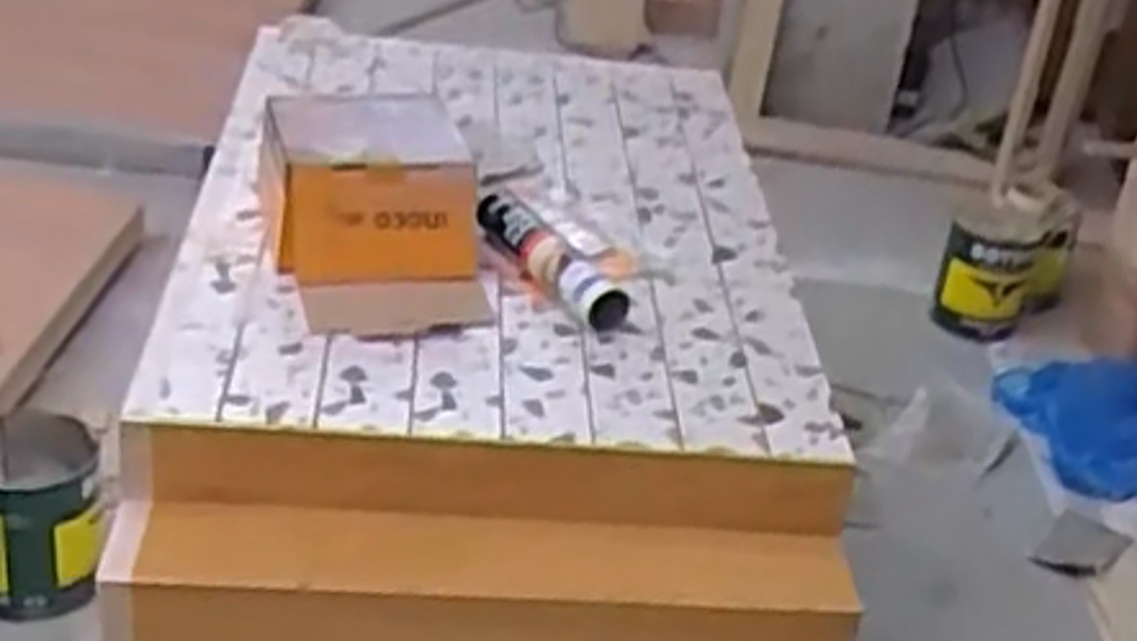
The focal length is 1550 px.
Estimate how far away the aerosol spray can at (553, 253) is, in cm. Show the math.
Edge pixels: (478, 201), (623, 324)
Real span ~ 18.3 cm
Apparent span = sqrt((623 - 478)**2 + (324 - 201)**2) = 190 px
Distance = focal length * real span / apparent span = 1550 * 18.3 / 190 = 149.3 cm
